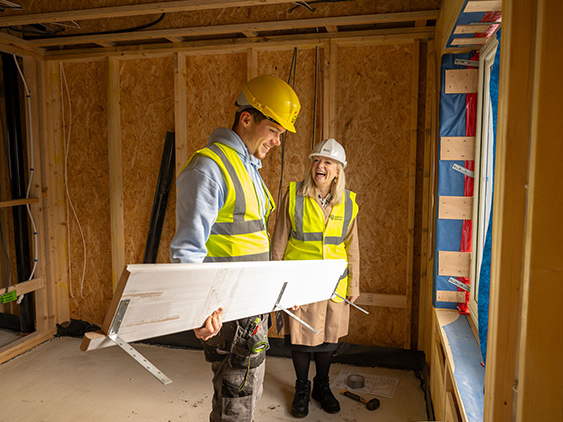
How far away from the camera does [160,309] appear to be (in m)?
1.35

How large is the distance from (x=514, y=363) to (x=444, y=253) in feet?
5.75

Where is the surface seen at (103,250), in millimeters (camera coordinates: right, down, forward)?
(-1663, 369, 4287)

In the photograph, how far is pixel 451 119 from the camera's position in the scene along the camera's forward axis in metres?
2.82

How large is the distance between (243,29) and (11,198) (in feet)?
8.44

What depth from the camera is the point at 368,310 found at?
377cm

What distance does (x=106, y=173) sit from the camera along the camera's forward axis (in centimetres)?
421

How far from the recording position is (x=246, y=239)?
6.03 feet

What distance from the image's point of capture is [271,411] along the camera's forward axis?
2934mm

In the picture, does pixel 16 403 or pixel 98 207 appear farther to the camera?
pixel 98 207

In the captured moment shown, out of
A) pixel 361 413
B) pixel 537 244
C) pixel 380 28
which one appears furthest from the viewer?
pixel 380 28

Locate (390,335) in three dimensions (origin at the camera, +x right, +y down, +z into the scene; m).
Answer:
(0.89, 1.01, 3.74)

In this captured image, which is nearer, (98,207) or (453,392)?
(453,392)

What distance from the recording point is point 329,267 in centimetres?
193

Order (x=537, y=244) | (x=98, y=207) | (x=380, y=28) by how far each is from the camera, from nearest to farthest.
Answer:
(x=537, y=244) < (x=380, y=28) < (x=98, y=207)

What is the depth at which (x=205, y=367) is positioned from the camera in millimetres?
3583

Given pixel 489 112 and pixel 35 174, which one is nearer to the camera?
pixel 489 112

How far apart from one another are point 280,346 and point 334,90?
212 centimetres

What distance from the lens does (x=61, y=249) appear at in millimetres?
4348

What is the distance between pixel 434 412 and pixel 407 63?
2.46 metres

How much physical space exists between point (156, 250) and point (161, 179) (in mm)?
631

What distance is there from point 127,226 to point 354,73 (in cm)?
239

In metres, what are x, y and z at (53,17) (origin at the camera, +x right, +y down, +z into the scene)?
(-1.56, -1.33, 3.15)
